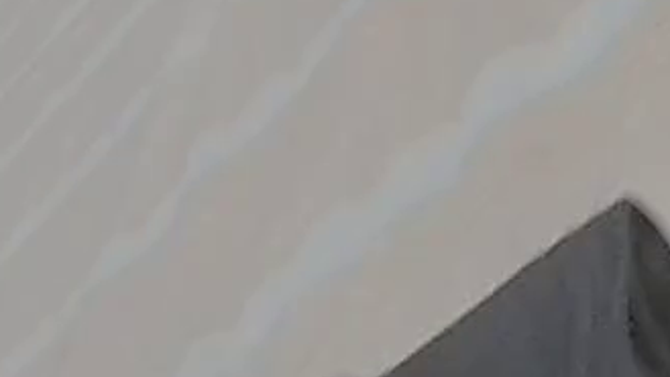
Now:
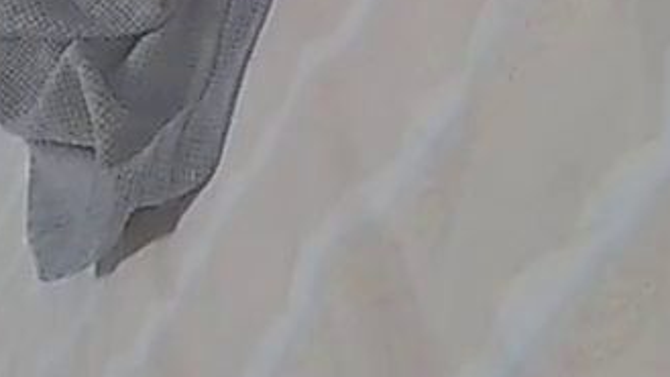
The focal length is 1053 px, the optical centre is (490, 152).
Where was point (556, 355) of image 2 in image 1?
out of view
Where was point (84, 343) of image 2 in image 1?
out of view
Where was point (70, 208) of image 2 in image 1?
out of view
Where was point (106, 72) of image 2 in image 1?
out of view
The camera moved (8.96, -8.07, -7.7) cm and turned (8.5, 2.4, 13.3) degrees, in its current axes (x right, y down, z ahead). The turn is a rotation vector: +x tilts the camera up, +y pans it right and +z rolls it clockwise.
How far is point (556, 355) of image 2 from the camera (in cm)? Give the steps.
In image 1: out of view, so can't triangulate
Depth by eye ≈ 20.1 cm
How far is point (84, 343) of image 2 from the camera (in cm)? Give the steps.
In image 1: out of view, so can't triangulate
Depth by eye ≈ 41.7 cm
